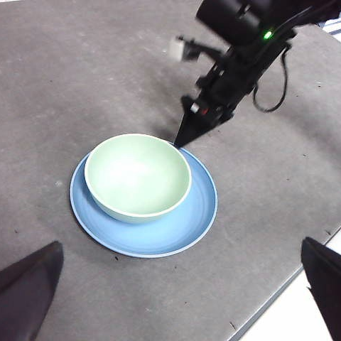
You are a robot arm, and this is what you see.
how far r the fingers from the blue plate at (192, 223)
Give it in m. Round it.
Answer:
0.33
